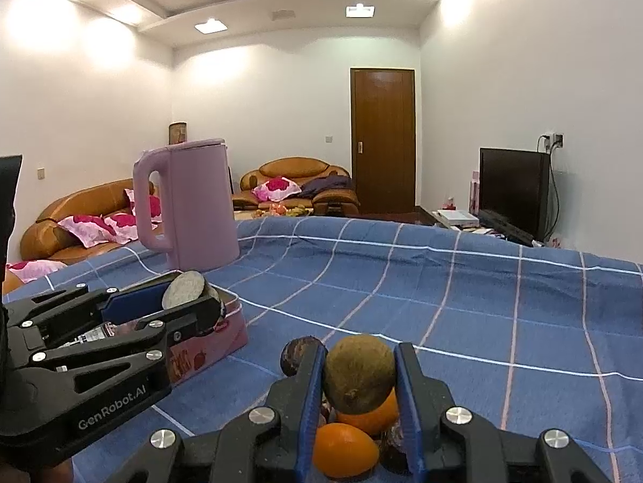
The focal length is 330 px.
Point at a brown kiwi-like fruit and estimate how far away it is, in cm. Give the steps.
Pixel: (359, 375)
Opposite edges: (359, 334), (359, 414)
Size in the image = 414 − 334 = 80 px
Actual size ≈ 2.8 cm
Depth = focal length × actual size / size in the image = 330 × 2.8 / 80 = 11.5 cm
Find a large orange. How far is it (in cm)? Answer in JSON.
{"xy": [344, 451], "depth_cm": 16.3}
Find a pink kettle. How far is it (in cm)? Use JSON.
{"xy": [198, 240], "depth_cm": 49.5}
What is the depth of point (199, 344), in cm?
26.1
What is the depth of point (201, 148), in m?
0.456
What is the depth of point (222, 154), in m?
0.495
